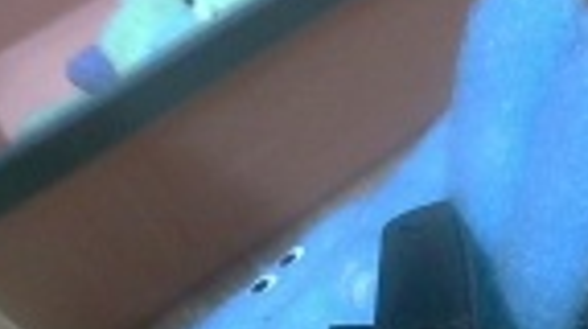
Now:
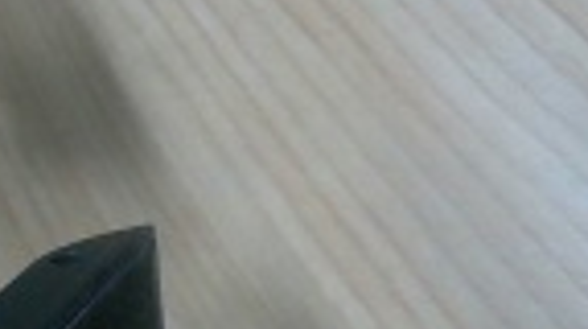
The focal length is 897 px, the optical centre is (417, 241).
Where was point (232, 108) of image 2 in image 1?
out of view
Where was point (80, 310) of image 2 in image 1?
on the gripper
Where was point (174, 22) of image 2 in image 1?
out of view
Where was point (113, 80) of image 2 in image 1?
out of view
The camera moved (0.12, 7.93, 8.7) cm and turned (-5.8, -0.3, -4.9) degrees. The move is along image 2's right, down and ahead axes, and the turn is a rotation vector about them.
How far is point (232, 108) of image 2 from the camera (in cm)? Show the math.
Same point in image 1: out of view, so can't triangulate
Estimated depth ≈ 14.9 cm
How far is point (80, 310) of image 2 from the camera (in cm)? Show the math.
Same point in image 1: it moves with the camera, so can't triangulate
Estimated depth ≈ 7.3 cm
